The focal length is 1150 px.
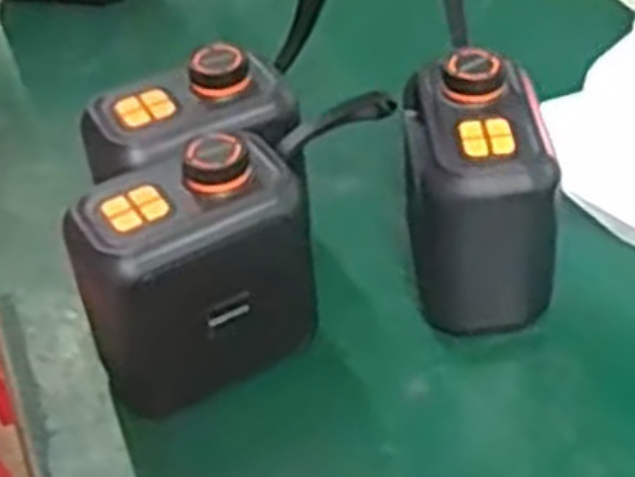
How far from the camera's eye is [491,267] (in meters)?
0.464

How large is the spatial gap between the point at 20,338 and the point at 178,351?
9.9 centimetres

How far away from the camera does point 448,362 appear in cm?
48.7

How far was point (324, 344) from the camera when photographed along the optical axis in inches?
19.25

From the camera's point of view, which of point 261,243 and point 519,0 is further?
point 519,0

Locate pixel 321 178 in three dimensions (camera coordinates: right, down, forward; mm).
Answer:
(2, -30, 581)

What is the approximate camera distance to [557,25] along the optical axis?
66.2 cm

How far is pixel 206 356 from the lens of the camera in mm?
459

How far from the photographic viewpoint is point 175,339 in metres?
0.446

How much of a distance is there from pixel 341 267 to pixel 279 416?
0.090 meters

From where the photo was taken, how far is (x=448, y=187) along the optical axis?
1.436 ft

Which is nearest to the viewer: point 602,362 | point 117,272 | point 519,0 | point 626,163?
point 117,272

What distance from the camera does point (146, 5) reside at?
740mm

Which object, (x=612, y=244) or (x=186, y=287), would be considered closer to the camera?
(x=186, y=287)

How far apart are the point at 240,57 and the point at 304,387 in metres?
0.141

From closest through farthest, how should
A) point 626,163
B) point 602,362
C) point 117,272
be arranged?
point 117,272 < point 602,362 < point 626,163

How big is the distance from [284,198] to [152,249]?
54 mm

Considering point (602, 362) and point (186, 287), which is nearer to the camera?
point (186, 287)

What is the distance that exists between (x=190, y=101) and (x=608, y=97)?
0.733 ft

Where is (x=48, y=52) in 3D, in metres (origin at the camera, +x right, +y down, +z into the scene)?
(-0.162, -0.112, 0.691)

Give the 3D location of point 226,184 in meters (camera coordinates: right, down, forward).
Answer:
(-0.035, -0.020, 0.437)

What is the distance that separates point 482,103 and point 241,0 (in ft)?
1.026

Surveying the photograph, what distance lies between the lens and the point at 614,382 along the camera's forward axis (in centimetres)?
47.3
